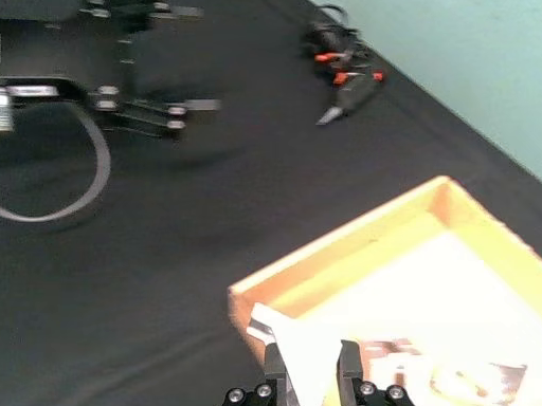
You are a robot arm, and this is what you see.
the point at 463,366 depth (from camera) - 27cm
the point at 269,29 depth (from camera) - 53cm
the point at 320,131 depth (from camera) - 42cm
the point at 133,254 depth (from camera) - 31cm
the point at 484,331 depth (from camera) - 29cm
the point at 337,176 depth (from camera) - 38cm
